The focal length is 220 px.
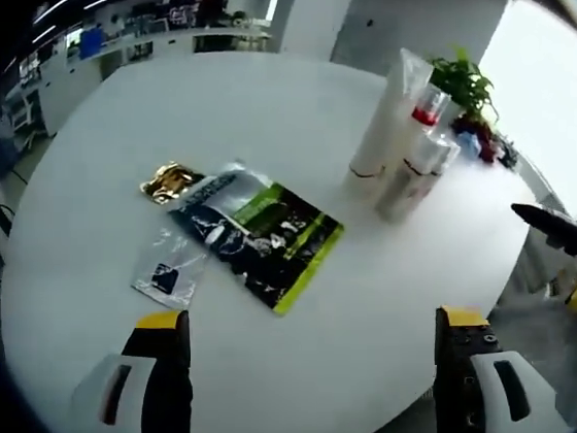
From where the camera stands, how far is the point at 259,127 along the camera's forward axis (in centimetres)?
33.1

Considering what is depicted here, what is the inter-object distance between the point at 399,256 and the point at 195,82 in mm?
566

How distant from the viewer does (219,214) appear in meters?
0.210

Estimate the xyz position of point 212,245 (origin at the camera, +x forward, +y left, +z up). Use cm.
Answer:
(18.8, 6.9, -2.6)

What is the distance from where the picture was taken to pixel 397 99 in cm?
16.8

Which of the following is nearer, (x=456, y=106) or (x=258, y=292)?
(x=258, y=292)

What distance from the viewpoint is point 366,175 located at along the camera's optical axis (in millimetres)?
246

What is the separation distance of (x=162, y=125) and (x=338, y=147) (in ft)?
0.983

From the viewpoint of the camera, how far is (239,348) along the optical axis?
0.140 metres

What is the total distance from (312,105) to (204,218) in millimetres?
364

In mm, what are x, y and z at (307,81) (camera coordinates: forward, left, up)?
(563, -50, 403)

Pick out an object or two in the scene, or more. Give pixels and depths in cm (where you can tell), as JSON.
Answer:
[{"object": "clear sachet", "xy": [167, 272]}, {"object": "potted plant", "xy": [468, 80], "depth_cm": 52.6}, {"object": "white table", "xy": [264, 377], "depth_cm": 12.9}, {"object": "gold sachet", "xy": [170, 181], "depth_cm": 22.6}, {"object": "tall white tube", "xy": [385, 129], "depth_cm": 19.5}]

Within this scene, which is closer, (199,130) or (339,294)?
(339,294)

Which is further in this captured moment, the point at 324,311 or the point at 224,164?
the point at 224,164

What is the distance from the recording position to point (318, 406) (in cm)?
11.8

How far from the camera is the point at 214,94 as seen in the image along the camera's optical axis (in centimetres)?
39.7

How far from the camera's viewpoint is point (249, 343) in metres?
0.144

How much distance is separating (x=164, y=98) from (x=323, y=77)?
0.524m
